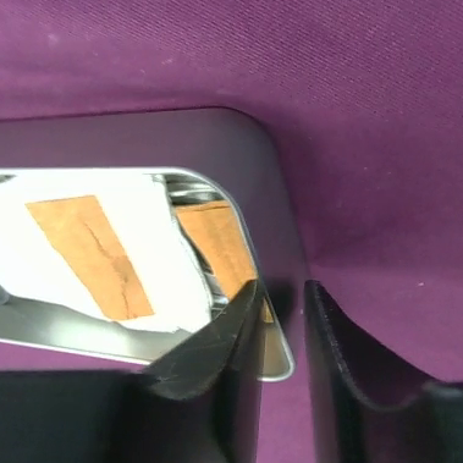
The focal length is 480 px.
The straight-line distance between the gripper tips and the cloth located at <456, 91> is 8 cm.
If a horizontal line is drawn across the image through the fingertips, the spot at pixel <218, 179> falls above it.
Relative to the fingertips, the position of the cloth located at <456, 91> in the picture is higher.
